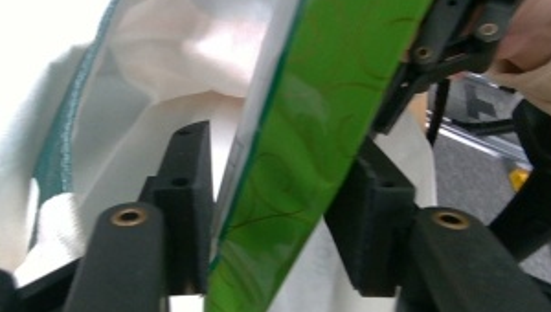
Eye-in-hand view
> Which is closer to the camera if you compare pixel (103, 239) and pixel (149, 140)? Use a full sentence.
Depth-wise, of pixel (103, 239) and pixel (149, 140), the nearer is pixel (103, 239).
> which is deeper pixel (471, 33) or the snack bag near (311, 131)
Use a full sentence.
Between pixel (471, 33) and the snack bag near (311, 131), the object deeper in the scene is pixel (471, 33).
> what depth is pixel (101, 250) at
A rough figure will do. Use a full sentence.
In this image, the depth of pixel (101, 250) is roughly 6 centimetres.
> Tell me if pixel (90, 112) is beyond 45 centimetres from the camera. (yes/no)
no
